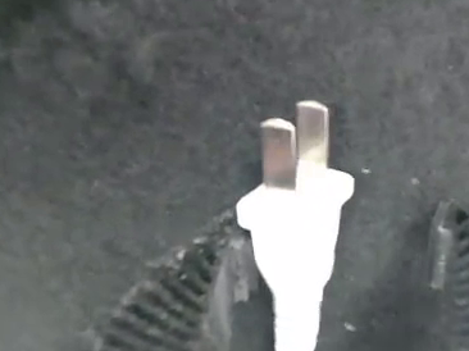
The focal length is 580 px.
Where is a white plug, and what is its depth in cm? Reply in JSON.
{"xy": [291, 214], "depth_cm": 10.9}
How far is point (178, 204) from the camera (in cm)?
11.6
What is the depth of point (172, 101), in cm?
11.0
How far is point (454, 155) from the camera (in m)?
0.119
